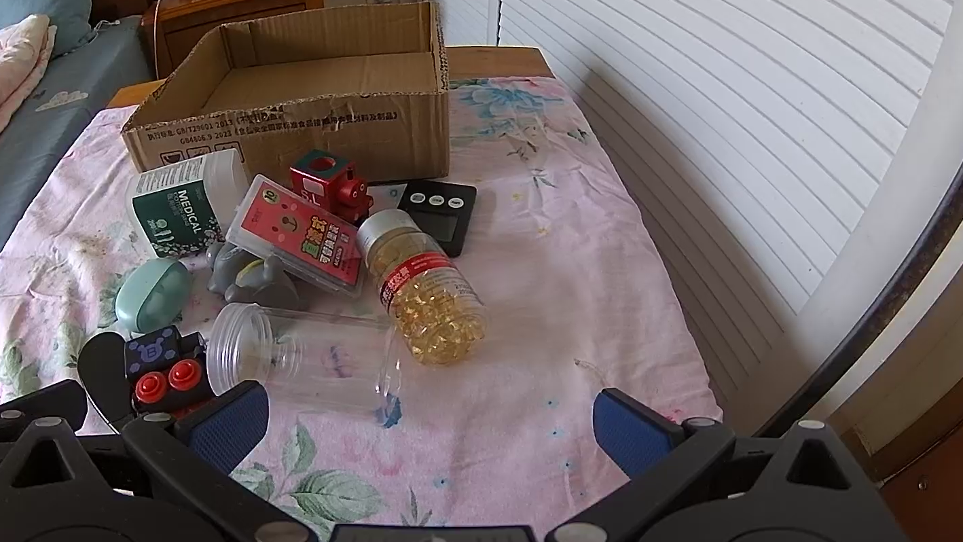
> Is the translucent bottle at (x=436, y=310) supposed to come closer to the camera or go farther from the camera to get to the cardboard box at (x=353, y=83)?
farther
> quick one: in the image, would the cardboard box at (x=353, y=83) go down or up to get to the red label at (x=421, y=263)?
down
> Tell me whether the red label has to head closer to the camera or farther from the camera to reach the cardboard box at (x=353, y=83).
farther
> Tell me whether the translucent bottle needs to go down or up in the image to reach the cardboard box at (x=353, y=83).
up
